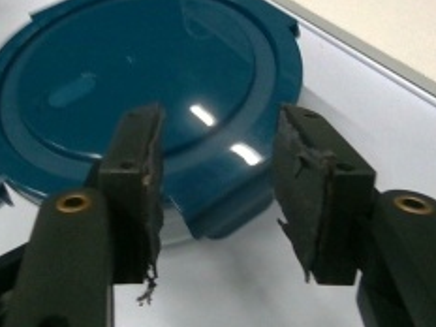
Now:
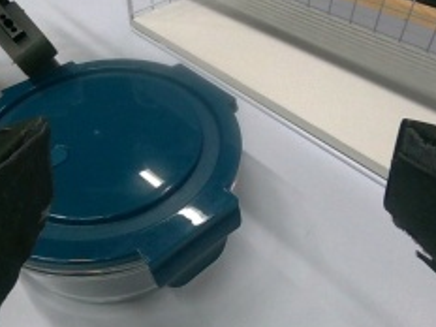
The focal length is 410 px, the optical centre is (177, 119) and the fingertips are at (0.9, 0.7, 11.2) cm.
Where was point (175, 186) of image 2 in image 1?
[220, 124]
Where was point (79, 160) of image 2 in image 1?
[109, 91]
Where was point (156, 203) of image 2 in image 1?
[197, 142]
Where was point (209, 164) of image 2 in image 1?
[261, 98]
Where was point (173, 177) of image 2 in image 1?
[218, 112]
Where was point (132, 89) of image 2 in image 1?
[176, 12]
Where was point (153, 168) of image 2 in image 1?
[194, 102]
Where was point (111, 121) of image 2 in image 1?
[149, 48]
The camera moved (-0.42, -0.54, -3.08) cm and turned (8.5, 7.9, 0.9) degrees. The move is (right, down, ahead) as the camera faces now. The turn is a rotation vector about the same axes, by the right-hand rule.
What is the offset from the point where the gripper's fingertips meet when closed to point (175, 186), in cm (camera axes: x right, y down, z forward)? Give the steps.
Same point in image 1: (220, 124)
Lens distortion: small
With the camera's turn undone = (220, 124) rotated by (-8.5, -7.9, -0.9) degrees = (164, 185)
Disparity in x = 164 − 175 = -11 px
Pixels from centre = 164 − 177 = -13 px
Depth = (focal length × move right − pixels from centre × move ahead) / disparity = (410 × (-0.42) − (-13) × (-3.08)) / (-11) = (-172.2 − 40.04) / (-11) = -212.24 / (-11) = 19.3 cm
Right of the camera = (x − centre x) × depth / focal length = (175 − 177) × 19.3 / 410 = -0.1 cm
Down from the camera = (y − centre y) × depth / focal length = (186 − 119) × 19.3 / 410 = 3.2 cm
From the fingertips = (right, down, depth) − fingertips = (-0.1, 3.2, 19.3) − (0.9, 0.7, 11.2) = (-1.0, 2.5, 8.1) cm
Is that point where the fingertips would close? no
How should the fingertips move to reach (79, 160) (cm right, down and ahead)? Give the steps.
Same point in image 1: (109, 91)
Lens distortion: small
With the camera's turn undone = (109, 91) rotated by (-8.5, -7.9, -0.9) degrees = (49, 154)
Disparity in x = 49 − 79 = -30 px
Pixels from centre = 49 − 177 = -128 px
Depth = (focal length × move right − pixels from centre × move ahead) / disparity = (410 × (-0.42) − (-128) × (-3.08)) / (-30) = (-172.2 − 394.24) / (-30) = -566.44 / (-30) = 18.9 cm
Right of the camera = (x − centre x) × depth / focal length = (79 − 177) × 18.9 / 410 = -4.5 cm
Down from the camera = (y − centre y) × depth / focal length = (160 − 119) × 18.9 / 410 = 1.9 cm
From the fingertips = (right, down, depth) − fingertips = (-4.5, 1.9, 18.9) − (0.9, 0.7, 11.2) = (-5.4, 1.2, 7.7) cm
Is that point where the fingertips would close? no
